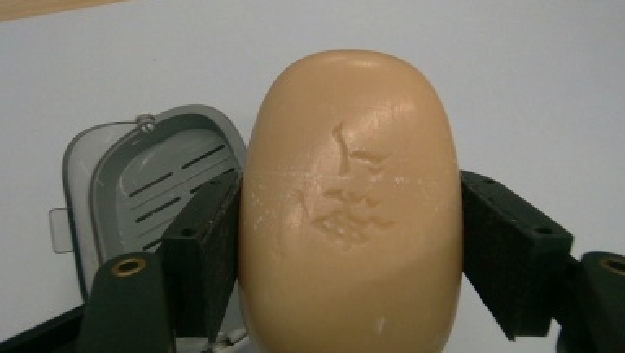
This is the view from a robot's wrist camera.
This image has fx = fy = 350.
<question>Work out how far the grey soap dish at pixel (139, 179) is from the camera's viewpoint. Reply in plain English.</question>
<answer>18.9 cm.</answer>
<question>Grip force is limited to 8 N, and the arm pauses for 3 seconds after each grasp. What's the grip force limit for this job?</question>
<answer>8 N</answer>
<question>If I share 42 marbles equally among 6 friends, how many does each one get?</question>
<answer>Each friend gets 7 marbles.</answer>
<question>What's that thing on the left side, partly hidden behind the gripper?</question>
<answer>It's a grey soap dish with slots in it and a clear lid.</answer>
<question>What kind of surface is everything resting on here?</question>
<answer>A plain white surface</answer>
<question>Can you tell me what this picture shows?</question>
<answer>A black gripper holds an orange-tan bar of soap above a white surface, with a grey soap dish with a clear lid behind it.</answer>
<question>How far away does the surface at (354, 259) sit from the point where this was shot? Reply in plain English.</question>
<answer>Depth: 7.5 cm.</answer>
